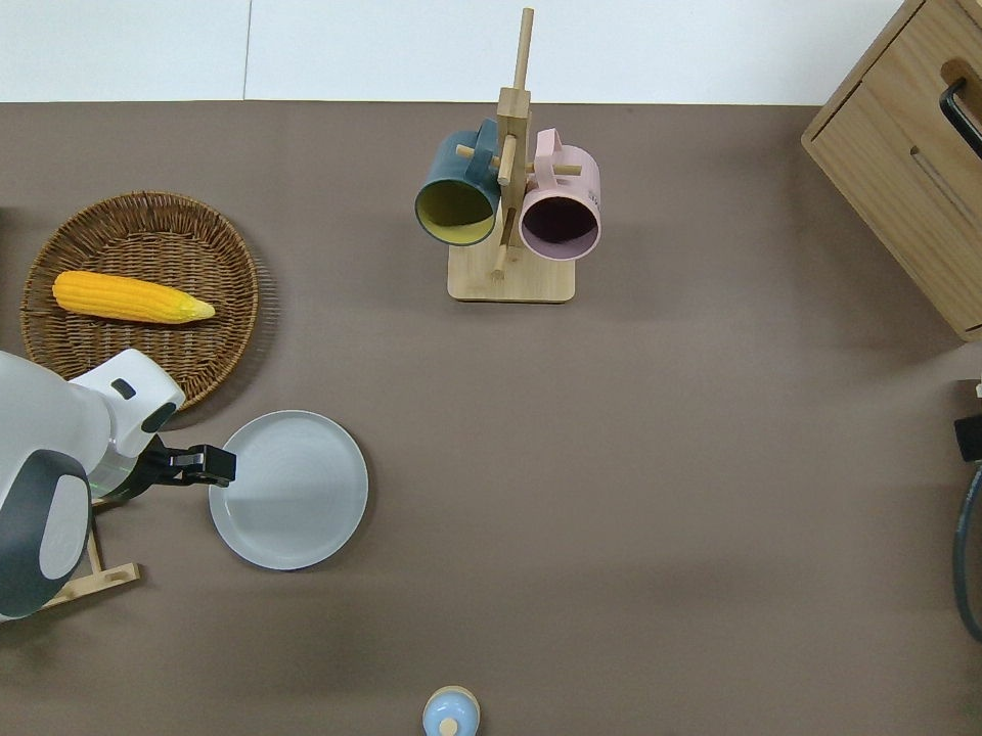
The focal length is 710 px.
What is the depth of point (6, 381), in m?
0.45
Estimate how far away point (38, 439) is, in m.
0.48
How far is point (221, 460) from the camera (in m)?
0.69
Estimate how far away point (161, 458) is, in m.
0.65
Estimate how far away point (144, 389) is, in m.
0.59
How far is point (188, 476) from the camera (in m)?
0.69
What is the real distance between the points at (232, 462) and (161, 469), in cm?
7.7
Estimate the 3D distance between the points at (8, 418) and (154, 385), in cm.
14.1
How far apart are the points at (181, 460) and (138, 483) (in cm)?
5.0
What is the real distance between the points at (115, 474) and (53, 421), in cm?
9.9
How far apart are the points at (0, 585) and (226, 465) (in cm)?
27.5
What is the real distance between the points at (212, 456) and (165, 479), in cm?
5.0
